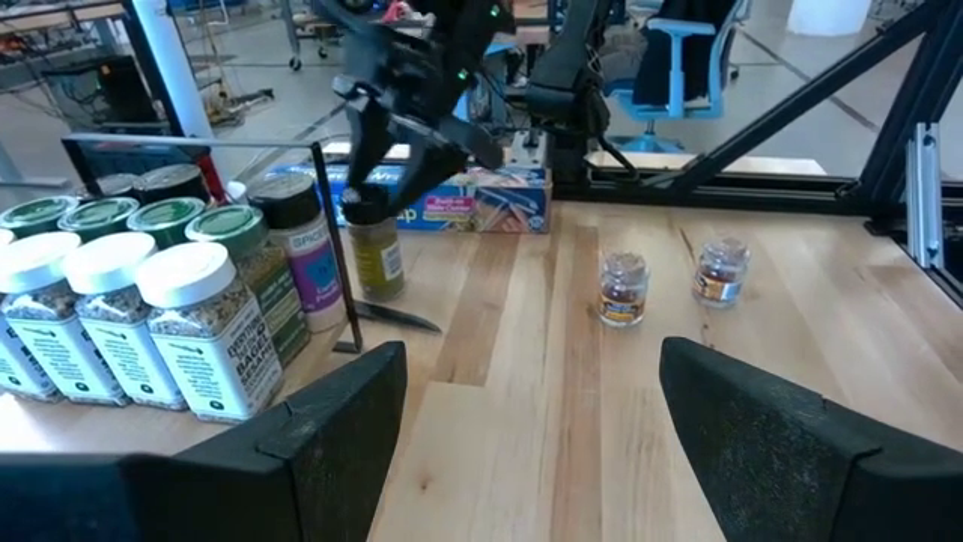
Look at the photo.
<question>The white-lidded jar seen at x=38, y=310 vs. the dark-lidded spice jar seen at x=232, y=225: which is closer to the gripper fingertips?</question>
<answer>The dark-lidded spice jar</answer>
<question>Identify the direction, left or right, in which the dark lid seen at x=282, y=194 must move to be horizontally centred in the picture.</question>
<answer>Right</answer>
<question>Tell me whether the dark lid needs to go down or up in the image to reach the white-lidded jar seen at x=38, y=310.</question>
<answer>Down</answer>
